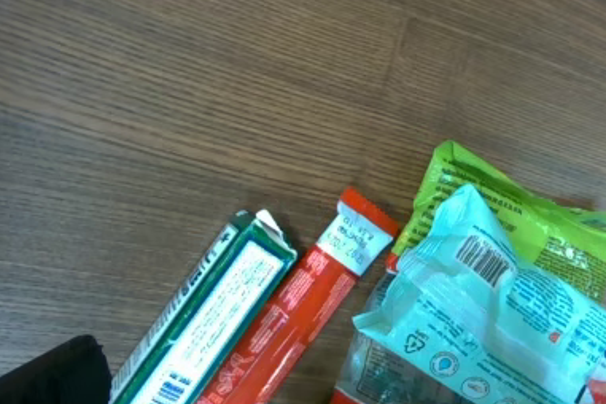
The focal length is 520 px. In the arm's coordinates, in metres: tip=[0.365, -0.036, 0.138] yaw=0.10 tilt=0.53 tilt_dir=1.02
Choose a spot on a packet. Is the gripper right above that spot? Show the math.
Packet: at (360, 234)
Spot straight below the gripper: (266, 252)
Offset right in the picture ~ 0.046 m
Offset up in the picture ~ 0.002 m
Picture right, in the arm's axes = (cos(yaw), sin(yaw)) = (cos(0.10), sin(0.10)) = (0.995, 0.100)
Picture up, in the arm's axes = (-sin(yaw), cos(yaw)) = (-0.100, 0.995)
Move = offset right * picture right + offset up * picture up = 0.046 * (0.995, 0.100) + 0.002 * (-0.100, 0.995) = (0.046, 0.007) m
New position = tip + move = (0.365, -0.036) + (0.046, 0.007) = (0.411, -0.029) m
Length of the move = sqrt(0.046**2 + 0.007**2) = 0.047 m
Lined up (within 0.02 m)? 0.047 >= 0.02, so no
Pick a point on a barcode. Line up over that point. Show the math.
Barcode: at (481, 256)
Spot straight below the gripper: (266, 252)
Offset right in the picture ~ 0.091 m
Offset up in the picture ~ -0.004 m
Picture right, in the arm's axes = (cos(yaw), sin(yaw)) = (cos(0.10), sin(0.10)) = (0.995, 0.100)
Picture up, in the arm's axes = (-sin(yaw), cos(yaw)) = (-0.100, 0.995)
Move = offset right * picture right + offset up * picture up = 0.091 * (0.995, 0.100) + (-0.004) * (-0.100, 0.995) = (0.091, 0.005) m
New position = tip + move = (0.365, -0.036) + (0.091, 0.005) = (0.456, -0.031) m
Length of the move = sqrt(0.091**2 + 0.005**2) = 0.091 m
Lined up before moving (within 0.02 m)? 0.091 >= 0.02, so no
